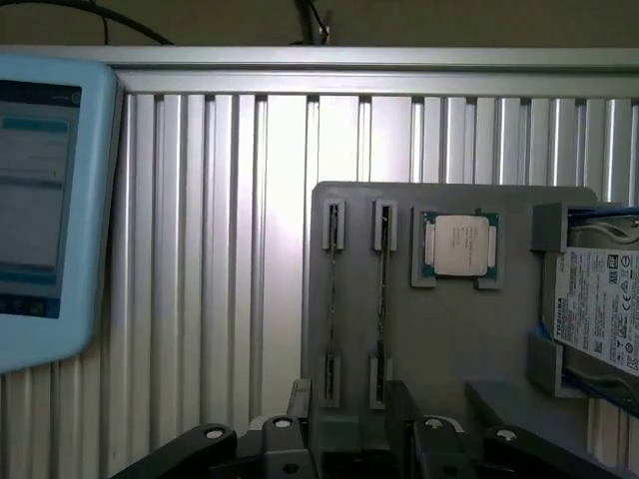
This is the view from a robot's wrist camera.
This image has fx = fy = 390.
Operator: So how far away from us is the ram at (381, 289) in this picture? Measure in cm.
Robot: 28.4 centimeters.
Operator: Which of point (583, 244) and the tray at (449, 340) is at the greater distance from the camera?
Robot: The tray at (449, 340).
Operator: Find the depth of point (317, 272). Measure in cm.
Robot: 29.5 centimeters.
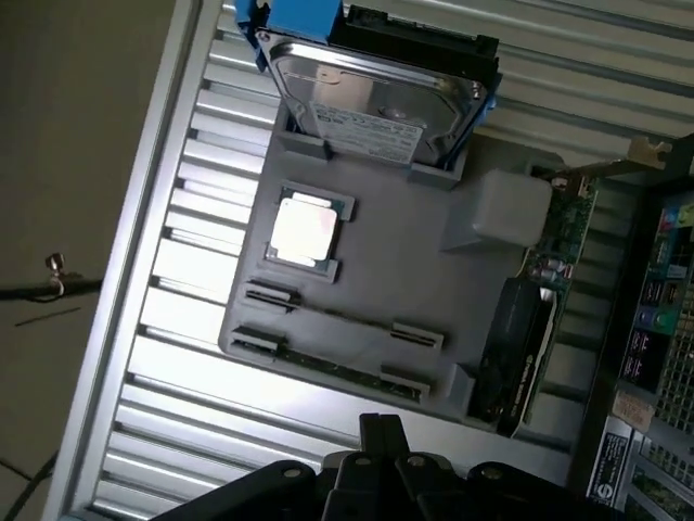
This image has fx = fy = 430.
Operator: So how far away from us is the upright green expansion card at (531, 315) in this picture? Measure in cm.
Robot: 24.1 centimeters.
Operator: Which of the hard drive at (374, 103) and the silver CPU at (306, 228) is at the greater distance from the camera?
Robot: The silver CPU.
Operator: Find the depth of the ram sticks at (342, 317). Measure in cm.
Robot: 30.1 centimeters.
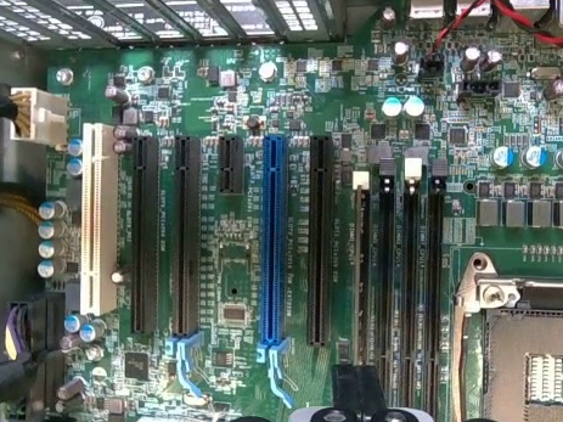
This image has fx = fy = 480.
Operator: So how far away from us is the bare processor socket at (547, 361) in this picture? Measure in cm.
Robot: 19.2 centimeters.
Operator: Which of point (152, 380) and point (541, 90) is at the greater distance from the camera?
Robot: Point (152, 380).
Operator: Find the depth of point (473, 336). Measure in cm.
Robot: 19.8 centimeters.
